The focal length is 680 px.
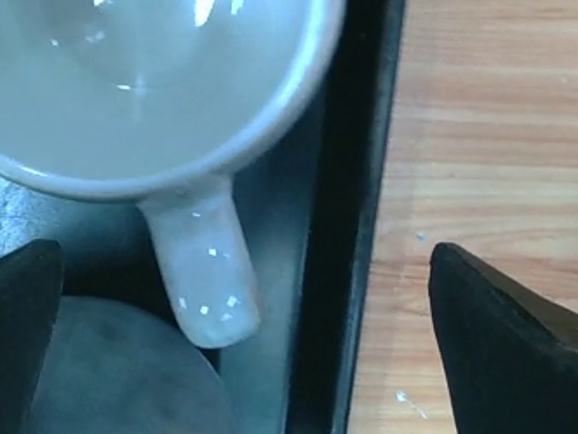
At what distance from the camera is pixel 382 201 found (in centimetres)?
21.8

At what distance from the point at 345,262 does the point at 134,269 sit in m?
0.066

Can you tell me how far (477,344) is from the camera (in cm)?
11.9

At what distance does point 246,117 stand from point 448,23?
0.357 ft

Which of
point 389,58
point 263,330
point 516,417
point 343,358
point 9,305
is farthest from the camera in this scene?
point 263,330

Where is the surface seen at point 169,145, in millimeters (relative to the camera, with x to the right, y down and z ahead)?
(-22, -13, 125)

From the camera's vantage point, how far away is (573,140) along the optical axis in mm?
220

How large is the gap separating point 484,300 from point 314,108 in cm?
10.6

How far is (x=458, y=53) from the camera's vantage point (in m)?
0.207

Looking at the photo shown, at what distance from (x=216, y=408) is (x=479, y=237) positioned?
103mm

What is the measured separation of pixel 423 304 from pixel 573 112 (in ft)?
0.259

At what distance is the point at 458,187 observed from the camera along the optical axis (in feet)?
0.721

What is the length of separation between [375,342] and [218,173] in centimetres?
12.7

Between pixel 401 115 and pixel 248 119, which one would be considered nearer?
pixel 248 119

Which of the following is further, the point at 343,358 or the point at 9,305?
the point at 343,358

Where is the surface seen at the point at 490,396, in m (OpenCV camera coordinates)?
(0.033, 0.029, 0.113)

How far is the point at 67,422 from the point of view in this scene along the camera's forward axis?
0.466 ft

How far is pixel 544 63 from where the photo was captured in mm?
211

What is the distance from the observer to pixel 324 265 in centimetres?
21.3

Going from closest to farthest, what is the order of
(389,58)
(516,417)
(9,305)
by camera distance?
(516,417) → (9,305) → (389,58)

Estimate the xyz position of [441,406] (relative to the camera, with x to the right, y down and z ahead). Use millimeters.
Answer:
(53, 66, 243)

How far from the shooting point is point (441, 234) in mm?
224

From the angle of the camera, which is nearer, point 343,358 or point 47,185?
point 47,185
